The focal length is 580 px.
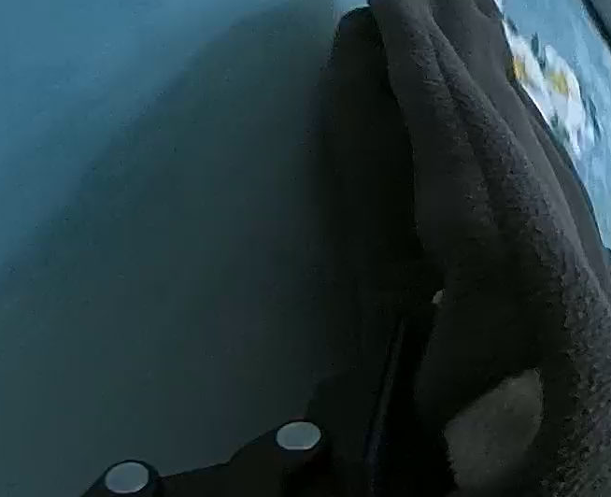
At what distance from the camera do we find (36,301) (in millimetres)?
135

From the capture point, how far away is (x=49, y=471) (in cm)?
12.8

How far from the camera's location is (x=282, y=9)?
0.689 feet

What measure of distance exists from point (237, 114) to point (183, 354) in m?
0.080

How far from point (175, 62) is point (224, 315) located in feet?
0.260

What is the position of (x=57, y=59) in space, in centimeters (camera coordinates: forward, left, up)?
(14.5, 7.2, 4.9)

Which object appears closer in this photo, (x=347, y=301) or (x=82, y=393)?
(x=82, y=393)

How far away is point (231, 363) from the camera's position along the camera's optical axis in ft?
0.568

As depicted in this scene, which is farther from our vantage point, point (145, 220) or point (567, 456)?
point (145, 220)

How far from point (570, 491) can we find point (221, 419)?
12.0cm

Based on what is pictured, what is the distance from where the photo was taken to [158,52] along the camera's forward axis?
0.169 metres

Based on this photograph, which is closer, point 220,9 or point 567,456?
point 567,456

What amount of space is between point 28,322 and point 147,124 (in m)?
0.067

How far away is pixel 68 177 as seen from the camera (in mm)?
146

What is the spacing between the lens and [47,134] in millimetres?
142

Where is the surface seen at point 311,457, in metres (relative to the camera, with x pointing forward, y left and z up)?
(0.082, 0.000, -0.031)

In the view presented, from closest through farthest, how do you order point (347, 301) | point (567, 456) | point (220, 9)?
point (567, 456)
point (220, 9)
point (347, 301)

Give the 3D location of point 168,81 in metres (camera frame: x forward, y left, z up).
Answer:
(0.171, 0.045, 0.050)

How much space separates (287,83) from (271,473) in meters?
0.159

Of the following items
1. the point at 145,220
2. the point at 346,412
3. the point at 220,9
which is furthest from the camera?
the point at 220,9

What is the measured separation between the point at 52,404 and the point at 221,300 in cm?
6.3

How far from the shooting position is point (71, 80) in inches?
5.81

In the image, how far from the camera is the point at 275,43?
0.674ft
